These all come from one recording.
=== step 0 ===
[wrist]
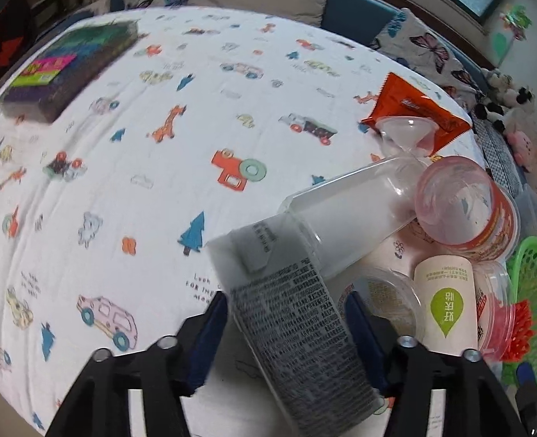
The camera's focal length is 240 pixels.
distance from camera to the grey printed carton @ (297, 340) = 9 centimetres
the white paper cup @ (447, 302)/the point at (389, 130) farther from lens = The point at (389, 130)
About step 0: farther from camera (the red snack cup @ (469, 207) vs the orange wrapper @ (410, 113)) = The orange wrapper
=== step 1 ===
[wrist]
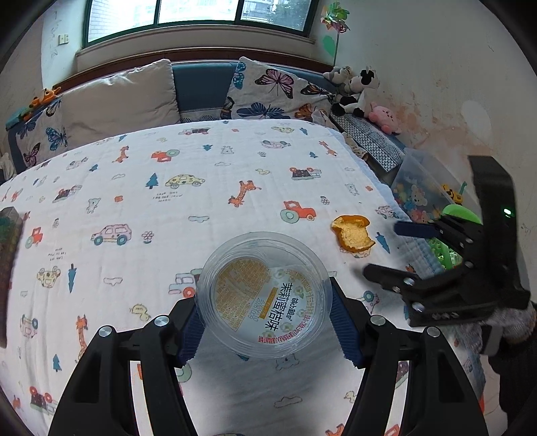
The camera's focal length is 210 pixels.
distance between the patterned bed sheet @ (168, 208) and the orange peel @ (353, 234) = 21 centimetres
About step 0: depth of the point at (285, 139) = 21 centimetres
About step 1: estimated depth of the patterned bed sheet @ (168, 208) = 21 centimetres
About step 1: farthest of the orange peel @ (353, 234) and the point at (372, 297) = The orange peel @ (353, 234)
